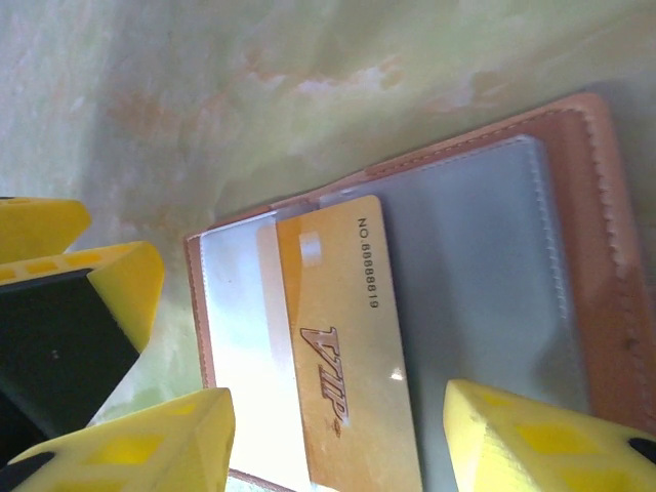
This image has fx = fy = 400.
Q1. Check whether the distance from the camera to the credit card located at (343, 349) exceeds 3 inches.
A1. yes

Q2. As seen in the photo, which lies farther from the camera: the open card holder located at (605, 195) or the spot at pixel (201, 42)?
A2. the spot at pixel (201, 42)

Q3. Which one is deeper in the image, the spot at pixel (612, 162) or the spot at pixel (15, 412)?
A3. the spot at pixel (15, 412)

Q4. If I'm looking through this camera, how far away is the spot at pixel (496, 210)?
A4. 3.8 inches

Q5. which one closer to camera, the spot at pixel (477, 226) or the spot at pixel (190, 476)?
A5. the spot at pixel (190, 476)

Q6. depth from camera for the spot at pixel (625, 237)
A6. 3.2 inches

